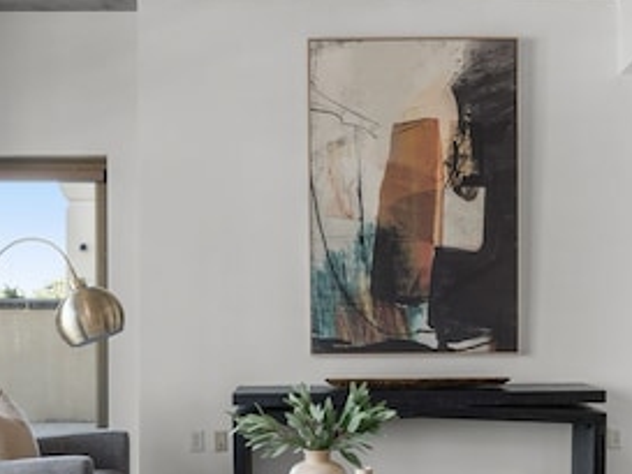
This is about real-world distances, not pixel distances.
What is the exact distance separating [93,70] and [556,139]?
2.70 metres

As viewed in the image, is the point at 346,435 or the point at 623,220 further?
the point at 623,220

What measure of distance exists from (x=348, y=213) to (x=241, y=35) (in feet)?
3.78

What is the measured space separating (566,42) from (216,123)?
199 centimetres

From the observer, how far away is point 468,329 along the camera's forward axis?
17.5ft

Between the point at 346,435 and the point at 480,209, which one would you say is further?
the point at 480,209

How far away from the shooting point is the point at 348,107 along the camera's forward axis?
544cm

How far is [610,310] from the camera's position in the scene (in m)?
5.38

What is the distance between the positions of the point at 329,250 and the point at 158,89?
1.30m

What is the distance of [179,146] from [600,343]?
2.58 metres

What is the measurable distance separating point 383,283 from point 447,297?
36cm

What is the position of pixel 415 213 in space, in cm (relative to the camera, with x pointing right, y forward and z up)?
(55, 537, 12)

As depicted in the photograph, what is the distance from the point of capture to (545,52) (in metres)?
5.49

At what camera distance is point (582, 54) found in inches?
216

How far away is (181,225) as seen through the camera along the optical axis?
546 centimetres

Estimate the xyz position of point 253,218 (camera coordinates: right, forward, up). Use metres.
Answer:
(-0.34, 5.45, 0.10)

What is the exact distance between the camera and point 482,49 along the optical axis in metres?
5.44

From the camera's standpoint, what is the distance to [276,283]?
5.42 meters

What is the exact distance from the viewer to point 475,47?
544cm

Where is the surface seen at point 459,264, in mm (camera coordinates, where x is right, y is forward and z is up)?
(789, 5346, -155)

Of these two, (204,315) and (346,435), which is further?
(204,315)
